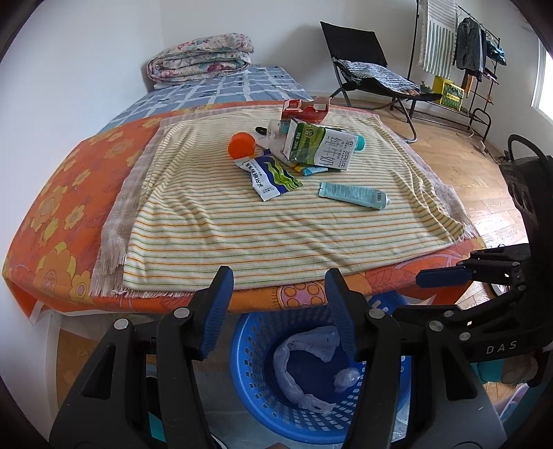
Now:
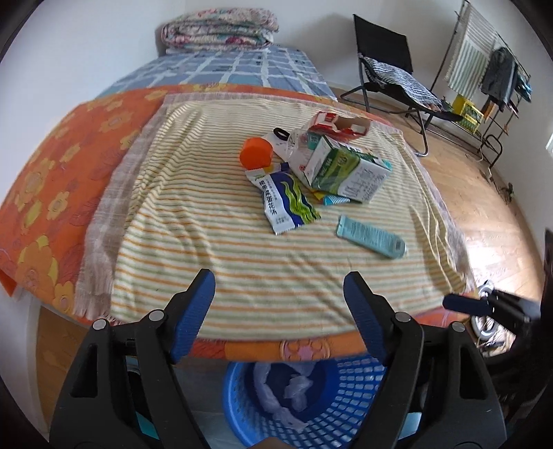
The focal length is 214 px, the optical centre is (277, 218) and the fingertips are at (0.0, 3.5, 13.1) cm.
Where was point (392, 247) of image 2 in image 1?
[374, 199]
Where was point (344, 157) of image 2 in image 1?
[310, 129]
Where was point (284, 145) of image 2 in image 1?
[265, 138]
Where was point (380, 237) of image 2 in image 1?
[360, 192]
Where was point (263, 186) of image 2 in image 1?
[249, 167]
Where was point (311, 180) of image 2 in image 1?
[288, 155]
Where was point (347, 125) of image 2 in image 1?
[309, 105]
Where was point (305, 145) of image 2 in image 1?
[281, 133]
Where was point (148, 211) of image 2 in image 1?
[155, 199]
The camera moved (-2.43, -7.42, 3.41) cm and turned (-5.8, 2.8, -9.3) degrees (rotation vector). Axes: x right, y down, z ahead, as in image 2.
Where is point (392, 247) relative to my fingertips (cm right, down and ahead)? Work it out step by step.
Same point in image 1: (374, 199)
Lens distortion: too large to triangulate
Depth by eye ≈ 25.7 cm
Right of the camera ≈ 15.6 cm
Down from the camera ≈ 3.9 cm
From the fingertips = (right, down, depth) − fingertips = (15.6, 3.9, 25.7) − (0.0, 3.5, 13.1) = (15.6, 0.4, 12.6) cm
Would closing now pinch that exact spot? no
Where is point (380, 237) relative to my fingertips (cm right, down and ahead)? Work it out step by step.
Same point in image 1: (360, 192)
Lens distortion: small
Without the rotation = (360, 192) rotated by (5.8, -2.8, 9.3) degrees = (354, 183)
Shift in y = 183 − 237 = -54 px
Pixels from centre = 183 − 218 = -35 px
Depth = (focal length × move down − pixels from centre × move ahead) ÷ shift = (214 × (-7.42) − (-35) × 3.41) ÷ (-54) = (-1587.88 − (-119.35)) ÷ (-54) = -1468.53 ÷ (-54) = 27.2 cm
Right of the camera ≈ 14.3 cm
Down from the camera ≈ 2.6 cm
From the fingertips = (right, down, depth) − fingertips = (14.3, 2.6, 27.2) − (0.0, 3.5, 13.1) = (14.3, -0.9, 14.1) cm
Would closing now pinch that exact spot? no
